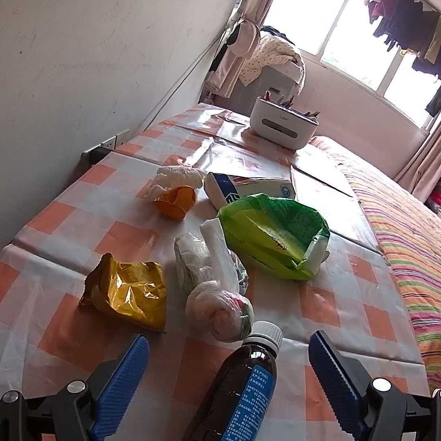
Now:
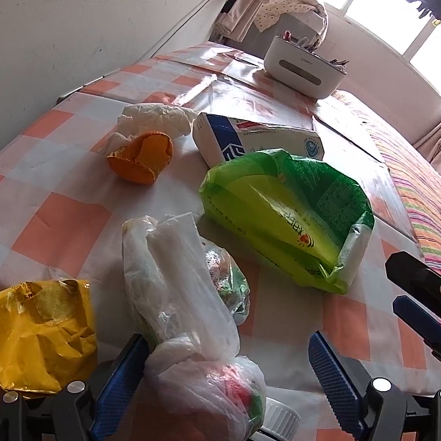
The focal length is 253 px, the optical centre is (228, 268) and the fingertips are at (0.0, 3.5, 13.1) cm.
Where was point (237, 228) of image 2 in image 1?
[239, 240]
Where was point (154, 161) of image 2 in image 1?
[185, 204]
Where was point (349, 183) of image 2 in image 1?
[310, 211]
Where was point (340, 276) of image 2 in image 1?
[306, 266]
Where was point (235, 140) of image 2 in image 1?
[233, 190]
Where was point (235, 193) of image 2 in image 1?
[236, 220]
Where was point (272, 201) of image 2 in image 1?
[259, 224]
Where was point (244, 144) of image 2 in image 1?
[239, 192]
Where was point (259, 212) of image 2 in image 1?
[252, 231]
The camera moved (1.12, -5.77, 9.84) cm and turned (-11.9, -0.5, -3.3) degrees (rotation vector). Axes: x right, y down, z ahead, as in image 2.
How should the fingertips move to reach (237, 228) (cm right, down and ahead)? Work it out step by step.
Same point in image 1: (239, 240)
Lens distortion: small
Corrected for the turn = (239, 240) rotated by (11.9, 0.5, 3.3) degrees = (245, 186)
Shift in y = 186 - 228 = -42 px
Pixels from centre = 186 - 268 = -82 px
Depth = (focal length * move down - pixels from centre * move ahead) / shift = (253 * (-5.77) - (-82) * 9.84) / (-42) = (-1459.81 - (-806.88)) / (-42) = -652.93 / (-42) = 15.5 cm
Right of the camera = (x - centre x) * depth / focal length = (237 - 228) * 15.5 / 253 = 0.6 cm
Down from the camera = (y - centre y) * depth / focal length = (228 - 268) * 15.5 / 253 = -2.5 cm
Offset = (right, down, depth) - fingertips = (0.6, -2.5, 15.5) - (0.0, 3.5, 13.1) = (0.6, -6.0, 2.4) cm
If I closed now, would that point be between the fingertips? no
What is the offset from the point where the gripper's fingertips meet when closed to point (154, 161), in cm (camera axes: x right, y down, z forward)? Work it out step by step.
Same point in image 1: (185, 204)
Lens distortion: too large to triangulate
Depth by eye: about 16.7 cm
Right of the camera: about -5.4 cm
Down from the camera: about -7.8 cm
Offset = (right, down, depth) - fingertips = (-5.4, -7.8, 16.7) - (0.0, 3.5, 13.1) = (-5.4, -11.3, 3.6) cm
If I closed now, would that point be between the fingertips? no
